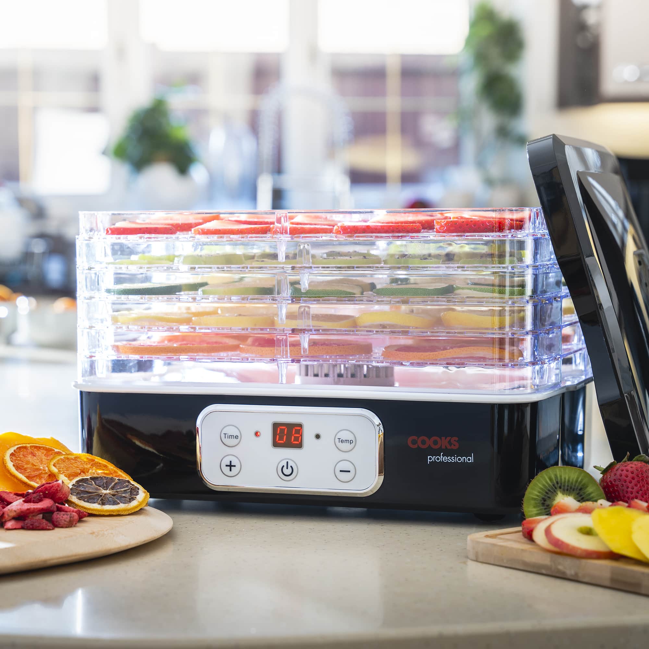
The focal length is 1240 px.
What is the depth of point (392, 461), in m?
0.811
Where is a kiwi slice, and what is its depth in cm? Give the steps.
Location: (559, 489)
Edge pixels: (523, 499), (595, 479)
Size in the image = √((595 - 523)² + (499 - 479)²) = 75 px
Real size ≈ 4.6 cm
Distance = focal length × real size / size in the image = 1240 × 4.6 / 75 = 76.1 cm
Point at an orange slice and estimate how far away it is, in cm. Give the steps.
Location: (82, 467)
Edge pixels: (48, 465), (129, 475)
Size in the image = √((129 - 48)² + (475 - 465)²) = 82 px
Real size ≈ 5.4 cm
Distance = focal length × real size / size in the image = 1240 × 5.4 / 82 = 81.7 cm
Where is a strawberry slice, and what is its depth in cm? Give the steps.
Location: (377, 228)
Edge pixels: (333, 228), (421, 228)
Size in the image = 421 - 333 = 88 px
Real size ≈ 5.9 cm
Distance = focal length × real size / size in the image = 1240 × 5.9 / 88 = 83.1 cm
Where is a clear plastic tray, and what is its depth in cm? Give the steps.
Location: (326, 301)
Edge pixels: (81, 294), (571, 309)
Size in the image = √((571 - 81)² + (309 - 294)²) = 490 px
Real size ≈ 33.7 cm
Distance = focal length × real size / size in the image = 1240 × 33.7 / 490 = 85.3 cm
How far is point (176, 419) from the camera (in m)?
0.841
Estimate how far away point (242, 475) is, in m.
0.829
